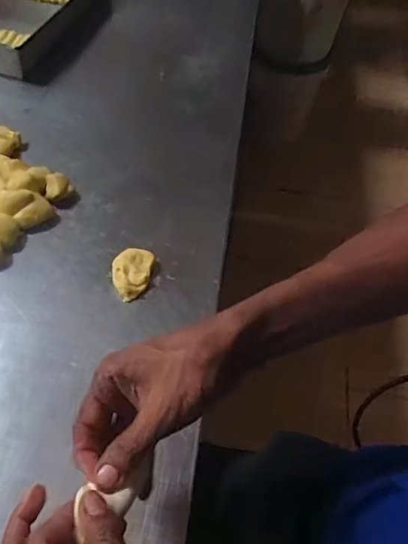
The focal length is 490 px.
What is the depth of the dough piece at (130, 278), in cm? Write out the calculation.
Edge pixels: (131, 247), (131, 302)
Physical size ≈ 6.4 cm
Size in pixels = 302 − 247 = 55 px
Depth = focal length × physical size / size in pixels = 490 × 6.4 / 55 = 57.0 cm
